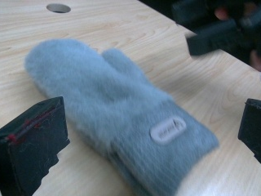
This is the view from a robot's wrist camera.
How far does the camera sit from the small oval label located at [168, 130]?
Approx. 14.7 cm.
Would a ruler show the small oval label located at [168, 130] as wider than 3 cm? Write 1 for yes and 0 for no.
0
